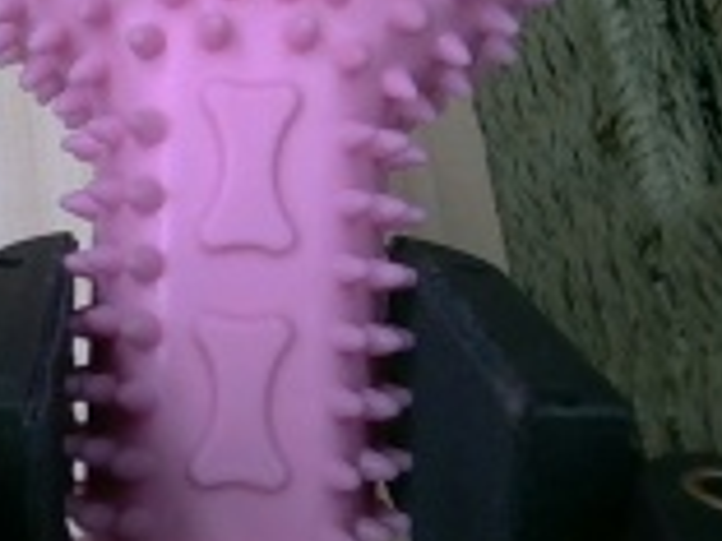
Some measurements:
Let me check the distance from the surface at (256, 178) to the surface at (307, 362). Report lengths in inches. roughly 0.6 inches
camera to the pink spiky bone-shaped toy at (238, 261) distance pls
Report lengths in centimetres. I'd say 7.7 centimetres.
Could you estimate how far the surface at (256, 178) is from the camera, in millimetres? Approximately 77 millimetres.
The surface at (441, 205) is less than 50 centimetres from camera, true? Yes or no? Yes.
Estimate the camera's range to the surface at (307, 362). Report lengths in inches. About 3.1 inches.
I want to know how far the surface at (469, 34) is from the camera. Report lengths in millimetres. The camera is 86 millimetres from the surface at (469, 34).
